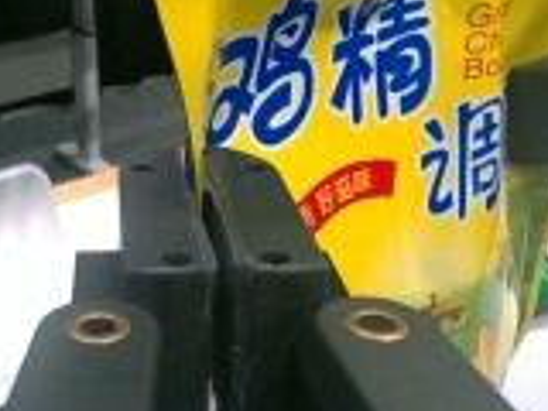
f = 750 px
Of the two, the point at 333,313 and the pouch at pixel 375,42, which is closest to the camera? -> point at 333,313
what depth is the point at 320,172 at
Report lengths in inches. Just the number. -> 5
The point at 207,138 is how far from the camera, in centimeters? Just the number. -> 12
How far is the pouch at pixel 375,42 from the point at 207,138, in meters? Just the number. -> 0.03
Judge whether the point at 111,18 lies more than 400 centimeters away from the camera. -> no
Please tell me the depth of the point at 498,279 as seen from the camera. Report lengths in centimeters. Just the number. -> 17
